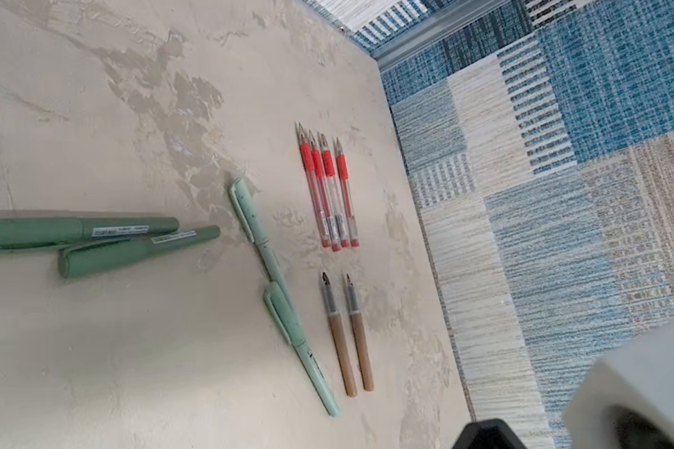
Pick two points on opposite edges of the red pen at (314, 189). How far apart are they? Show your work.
True span ≈ 14.0 cm
Edges: (300, 124), (328, 247)
Span in the image = √((328 - 300)² + (247 - 124)²) = 126 px
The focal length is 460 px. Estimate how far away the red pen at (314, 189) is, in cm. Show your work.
Distance = focal length × true span / span in the image = 460 × 14.0 / 126 = 51.1 cm
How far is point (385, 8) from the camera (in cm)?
76.8
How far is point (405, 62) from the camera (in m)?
0.879
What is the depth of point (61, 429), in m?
0.250
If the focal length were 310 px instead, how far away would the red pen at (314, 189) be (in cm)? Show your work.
Distance = focal length × true span / span in the image = 310 × 14.0 / 126 = 34.4 cm
